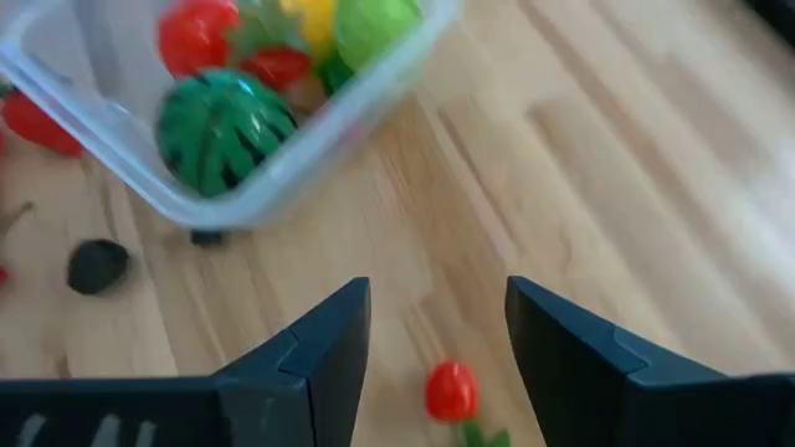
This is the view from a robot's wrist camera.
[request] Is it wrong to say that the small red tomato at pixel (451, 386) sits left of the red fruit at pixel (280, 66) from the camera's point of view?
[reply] Yes.
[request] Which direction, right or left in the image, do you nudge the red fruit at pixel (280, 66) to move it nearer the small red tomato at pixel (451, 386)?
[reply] Right.
